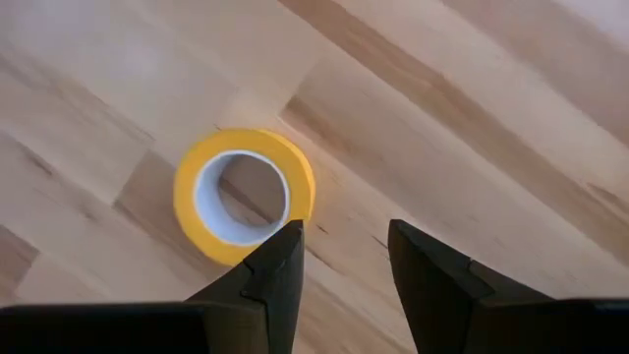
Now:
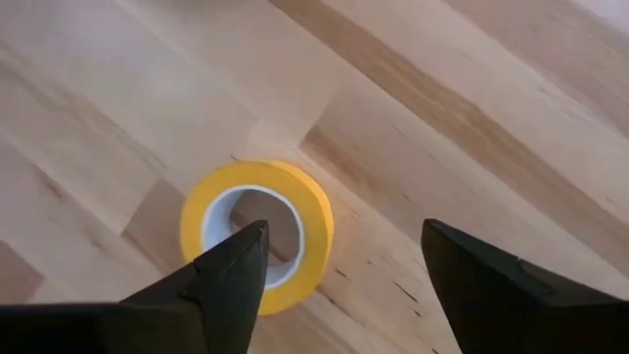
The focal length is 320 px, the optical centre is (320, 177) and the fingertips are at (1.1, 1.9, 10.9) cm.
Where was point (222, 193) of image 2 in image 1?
[211, 159]
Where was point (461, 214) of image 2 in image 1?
[429, 173]
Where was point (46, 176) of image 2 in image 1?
[33, 154]
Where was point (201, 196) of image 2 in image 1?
[191, 165]
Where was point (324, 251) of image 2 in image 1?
[307, 211]
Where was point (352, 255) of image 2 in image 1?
[332, 212]
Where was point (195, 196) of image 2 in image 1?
[184, 165]
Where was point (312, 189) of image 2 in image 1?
[295, 153]
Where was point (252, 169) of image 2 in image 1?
[238, 135]
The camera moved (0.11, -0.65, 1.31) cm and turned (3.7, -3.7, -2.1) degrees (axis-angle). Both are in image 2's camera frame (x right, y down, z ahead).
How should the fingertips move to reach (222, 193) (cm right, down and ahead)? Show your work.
Same point in image 1: (211, 159)
Lens distortion: small
With the camera's turn undone = (211, 159) rotated by (-3.7, 3.7, 2.1) degrees = (234, 176)
Parallax in y = 176 − 193 = -17 px
Pixels from centre = 176 − 177 = -1 px
Depth = (focal length × move down − pixels from centre × move ahead) / parallax = (320 × (-0.65) − (-1) × 1.31) / (-17) = (-208 − (-1.31)) / (-17) = -206.69 / (-17) = 12.2 cm
Right of the camera = (x − centre x) × depth / focal length = (222 − 320) × 12.2 / 320 = -3.7 cm
Down from the camera = (y − centre y) × depth / focal length = (193 − 177) × 12.2 / 320 = 0.6 cm
Offset = (right, down, depth) − fingertips = (-3.7, 0.6, 12.2) − (1.1, 1.9, 10.9) = (-4.8, -1.3, 1.3) cm
Between the fingers? no
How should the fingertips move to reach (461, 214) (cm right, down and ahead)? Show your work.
Same point in image 1: (429, 173)
Lens distortion: small
With the camera's turn undone = (429, 173) rotated by (-3.7, 3.7, 2.1) degrees = (453, 198)
Parallax in y = 198 − 214 = -16 px
Pixels from centre = 198 − 177 = 21 px
Depth = (focal length × move down − pixels from centre × move ahead) / parallax = (320 × (-0.65) − 21 × 1.31) / (-16) = (-208 − 27.51) / (-16) = -235.51 / (-16) = 14.7 cm
Right of the camera = (x − centre x) × depth / focal length = (461 − 320) × 14.7 / 320 = 6.5 cm
Down from the camera = (y − centre y) × depth / focal length = (214 − 177) × 14.7 / 320 = 1.7 cm
Offset = (right, down, depth) − fingertips = (6.5, 1.7, 14.7) − (1.1, 1.9, 10.9) = (5.4, -0.2, 3.8) cm
Between the fingers? no
